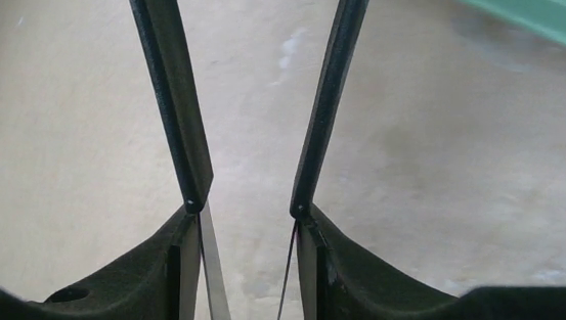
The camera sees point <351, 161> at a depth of 20.2 centimetres.
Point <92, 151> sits 24.3 centimetres from the camera.
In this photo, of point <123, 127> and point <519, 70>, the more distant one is point <123, 127>.
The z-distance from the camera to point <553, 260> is 19.2 centimetres.
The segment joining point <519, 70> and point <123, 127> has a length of 18.5 centimetres.
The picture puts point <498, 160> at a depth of 18.5 centimetres.
